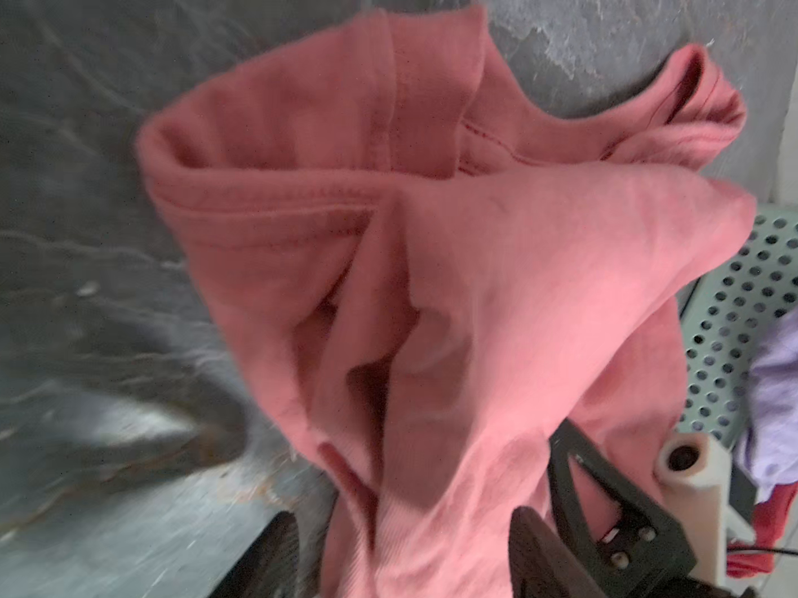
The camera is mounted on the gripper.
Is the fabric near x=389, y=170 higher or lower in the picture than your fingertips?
higher
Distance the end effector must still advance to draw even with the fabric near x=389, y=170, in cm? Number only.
3.8
